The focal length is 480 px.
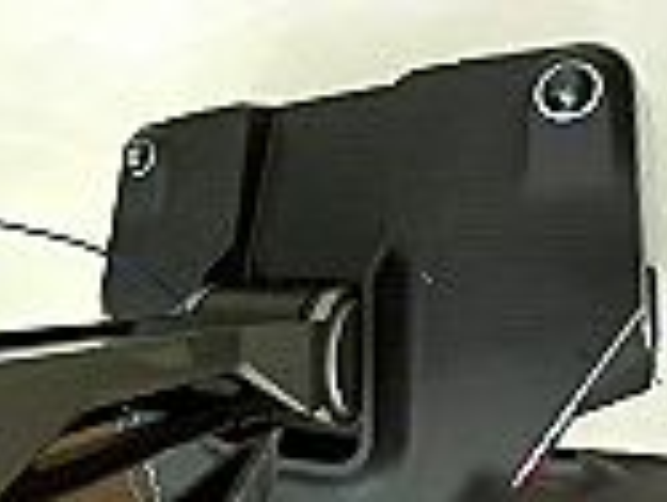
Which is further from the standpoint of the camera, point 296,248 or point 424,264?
point 296,248

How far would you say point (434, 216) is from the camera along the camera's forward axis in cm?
45.9

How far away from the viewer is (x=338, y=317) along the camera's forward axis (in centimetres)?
41.1

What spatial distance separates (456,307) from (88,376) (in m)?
0.304

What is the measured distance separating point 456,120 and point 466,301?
0.581 ft

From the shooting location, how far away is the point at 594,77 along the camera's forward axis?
41.1 centimetres

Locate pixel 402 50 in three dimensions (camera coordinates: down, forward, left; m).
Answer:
(-0.335, 0.800, -0.116)

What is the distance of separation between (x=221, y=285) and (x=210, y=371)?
206 mm

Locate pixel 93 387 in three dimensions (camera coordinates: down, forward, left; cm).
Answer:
(6.8, 24.4, 11.9)

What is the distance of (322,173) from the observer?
582 millimetres

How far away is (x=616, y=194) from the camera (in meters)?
0.400

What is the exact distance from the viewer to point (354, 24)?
2.764 feet

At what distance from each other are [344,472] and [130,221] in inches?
17.51

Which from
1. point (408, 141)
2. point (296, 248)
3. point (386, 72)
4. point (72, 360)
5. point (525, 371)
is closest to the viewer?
point (72, 360)

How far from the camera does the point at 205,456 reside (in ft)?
1.743

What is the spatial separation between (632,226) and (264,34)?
76.5cm

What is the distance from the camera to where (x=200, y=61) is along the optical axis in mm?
993

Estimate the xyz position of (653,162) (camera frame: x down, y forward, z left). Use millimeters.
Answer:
(-117, 621, -424)

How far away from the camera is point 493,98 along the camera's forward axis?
1.489ft

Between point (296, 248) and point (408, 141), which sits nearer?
point (408, 141)

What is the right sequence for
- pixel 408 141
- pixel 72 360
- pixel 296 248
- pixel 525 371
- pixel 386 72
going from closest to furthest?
pixel 72 360 → pixel 525 371 → pixel 408 141 → pixel 296 248 → pixel 386 72

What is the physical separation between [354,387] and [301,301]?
0.291 ft
